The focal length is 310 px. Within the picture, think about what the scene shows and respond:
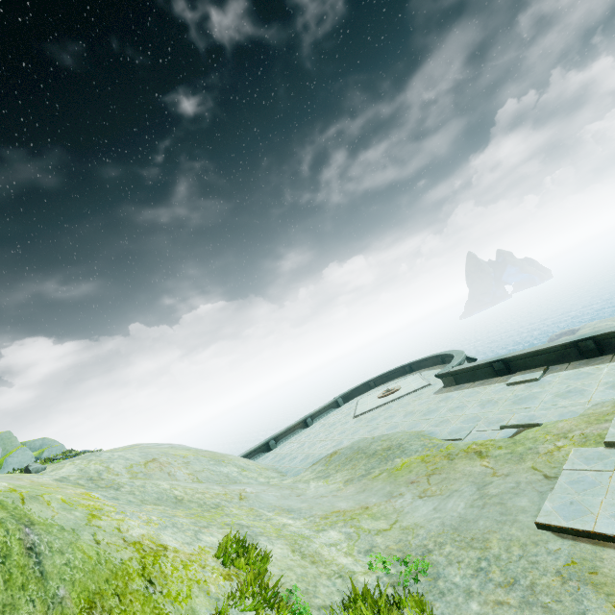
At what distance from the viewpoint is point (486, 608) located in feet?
13.8

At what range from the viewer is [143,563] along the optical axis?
4395 millimetres

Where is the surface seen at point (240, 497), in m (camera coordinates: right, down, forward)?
(-1.91, 5.44, 8.81)

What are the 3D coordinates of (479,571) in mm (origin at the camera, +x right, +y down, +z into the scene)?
(2697, 4125, 4809)

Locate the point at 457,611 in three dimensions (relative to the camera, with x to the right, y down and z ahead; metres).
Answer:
(2.11, 4.28, 4.32)

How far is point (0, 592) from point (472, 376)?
60.1ft

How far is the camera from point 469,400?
47.0 feet

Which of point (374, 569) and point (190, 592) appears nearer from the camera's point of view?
point (190, 592)

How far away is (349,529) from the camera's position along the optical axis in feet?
22.6

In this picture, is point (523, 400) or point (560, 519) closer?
point (560, 519)

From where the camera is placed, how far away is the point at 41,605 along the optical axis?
11.5 feet

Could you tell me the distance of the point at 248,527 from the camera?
6742mm

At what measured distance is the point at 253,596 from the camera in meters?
4.52

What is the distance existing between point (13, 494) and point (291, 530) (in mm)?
5139

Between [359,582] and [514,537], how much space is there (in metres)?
2.73

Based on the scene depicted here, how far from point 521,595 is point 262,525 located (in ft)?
16.5

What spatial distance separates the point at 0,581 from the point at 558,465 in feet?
30.1

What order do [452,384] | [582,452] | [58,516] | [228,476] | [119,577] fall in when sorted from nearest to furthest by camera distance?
[119,577] → [58,516] → [582,452] → [228,476] → [452,384]

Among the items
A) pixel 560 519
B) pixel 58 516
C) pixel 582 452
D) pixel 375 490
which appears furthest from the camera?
pixel 375 490

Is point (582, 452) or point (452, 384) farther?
point (452, 384)

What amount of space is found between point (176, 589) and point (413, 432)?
10355 millimetres

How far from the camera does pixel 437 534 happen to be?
602 cm

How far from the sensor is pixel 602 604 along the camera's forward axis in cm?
366
